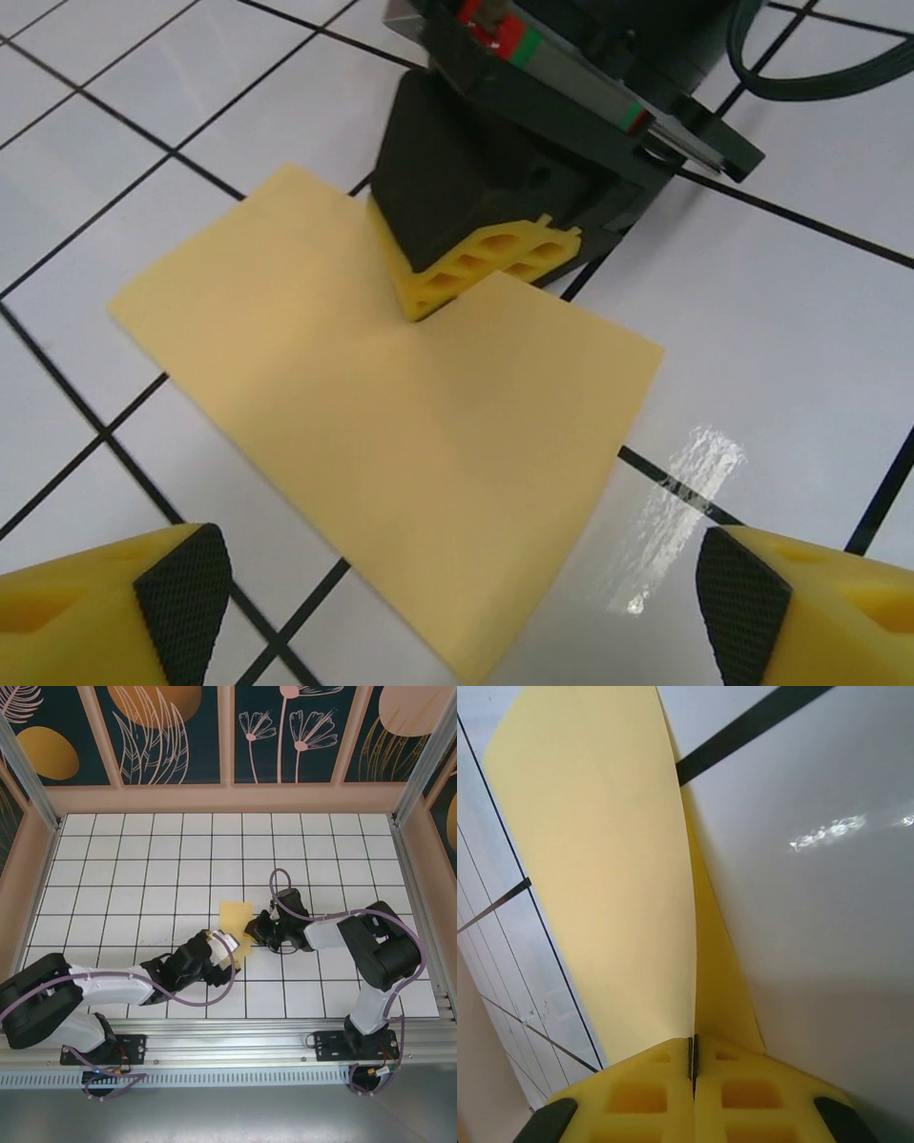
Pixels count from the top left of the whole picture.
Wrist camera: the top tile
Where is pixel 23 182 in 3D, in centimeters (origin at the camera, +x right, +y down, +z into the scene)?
(-21.4, -8.2, 27.8)

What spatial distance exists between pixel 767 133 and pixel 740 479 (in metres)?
0.130

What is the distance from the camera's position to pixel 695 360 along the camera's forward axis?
6.59 inches

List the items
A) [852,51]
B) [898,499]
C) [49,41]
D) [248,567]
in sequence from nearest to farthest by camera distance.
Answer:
[898,499], [248,567], [852,51], [49,41]

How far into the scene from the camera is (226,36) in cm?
30.6

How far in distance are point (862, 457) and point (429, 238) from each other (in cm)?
12.7

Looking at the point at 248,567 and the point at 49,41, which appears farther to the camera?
the point at 49,41

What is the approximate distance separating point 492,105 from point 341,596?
0.427 feet

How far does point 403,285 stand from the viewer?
16.6 centimetres

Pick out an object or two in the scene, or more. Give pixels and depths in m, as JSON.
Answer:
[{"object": "paper", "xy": [388, 430], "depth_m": 0.176}]

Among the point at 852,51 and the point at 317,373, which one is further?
the point at 852,51

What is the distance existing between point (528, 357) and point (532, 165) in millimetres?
67

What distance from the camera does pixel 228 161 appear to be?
25.4 centimetres

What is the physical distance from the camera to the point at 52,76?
12.68 inches

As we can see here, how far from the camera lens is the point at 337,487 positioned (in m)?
0.170

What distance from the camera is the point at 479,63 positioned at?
4.03 inches

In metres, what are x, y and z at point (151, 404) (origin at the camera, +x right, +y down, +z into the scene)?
(-0.107, 0.020, 0.199)

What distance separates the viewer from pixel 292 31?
296mm
